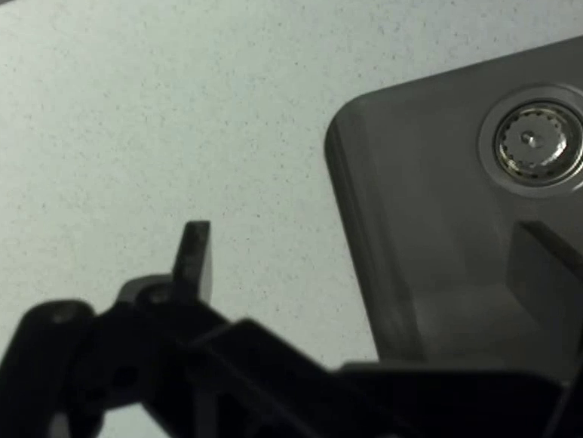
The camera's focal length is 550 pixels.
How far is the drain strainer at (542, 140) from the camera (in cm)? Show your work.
True size ~ 11.1 cm
Endpoints: (542, 86), (542, 196)
Size in pixels = 196 - 86 = 110 px
Depth = focal length * true size / size in pixels = 550 * 11.1 / 110 = 55.5 cm
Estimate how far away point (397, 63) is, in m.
0.409
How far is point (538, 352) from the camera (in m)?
0.567
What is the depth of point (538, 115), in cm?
55.6
